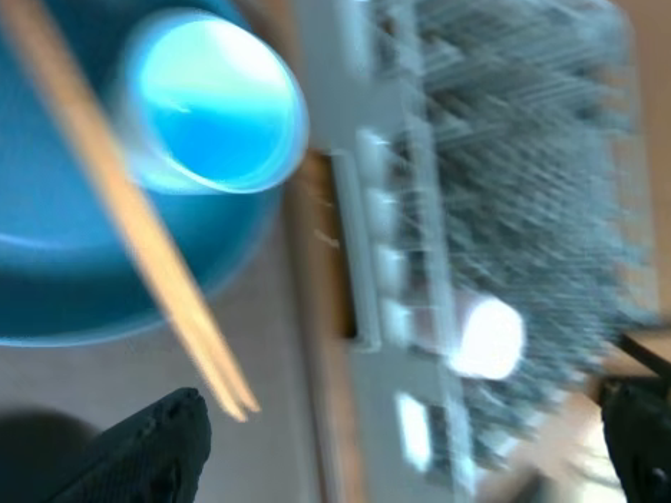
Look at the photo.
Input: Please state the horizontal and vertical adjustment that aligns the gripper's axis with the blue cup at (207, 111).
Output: left: 10.7 cm, up: 2.7 cm
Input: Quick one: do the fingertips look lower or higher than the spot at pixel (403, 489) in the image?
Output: higher
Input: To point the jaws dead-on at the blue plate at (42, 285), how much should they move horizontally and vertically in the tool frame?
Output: left: 16.7 cm, down: 3.9 cm
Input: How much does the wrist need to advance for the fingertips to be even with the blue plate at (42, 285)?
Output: 11.3 cm
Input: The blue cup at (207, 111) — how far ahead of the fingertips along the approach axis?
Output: 18.9 cm
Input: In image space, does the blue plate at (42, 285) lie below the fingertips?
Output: no
